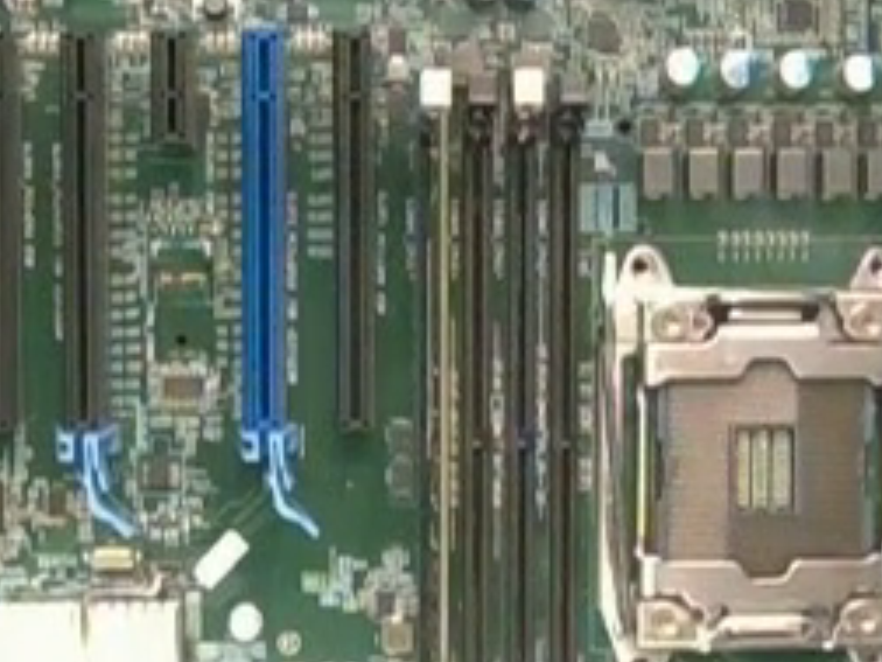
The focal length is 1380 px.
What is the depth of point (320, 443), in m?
0.320
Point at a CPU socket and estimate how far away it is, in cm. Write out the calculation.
Position in the image: (754, 408)
Edges: (759, 287), (764, 648)
Size in pixels = √((764 − 759)² + (648 − 287)²) = 361 px
Real size ≈ 8.4 cm
Depth = focal length × real size ÷ size in pixels = 1380 × 8.4 ÷ 361 = 32.1 cm
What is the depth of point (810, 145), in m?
0.321
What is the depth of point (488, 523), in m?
0.320
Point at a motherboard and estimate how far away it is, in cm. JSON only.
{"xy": [586, 299], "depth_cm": 32.1}
